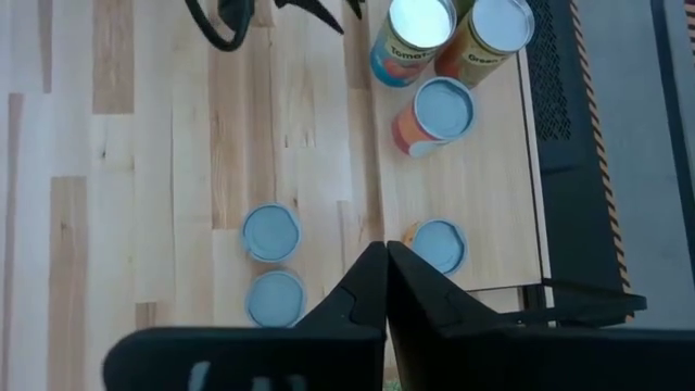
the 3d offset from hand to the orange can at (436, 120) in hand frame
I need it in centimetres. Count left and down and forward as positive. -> (-7.3, -0.5, 26.3)
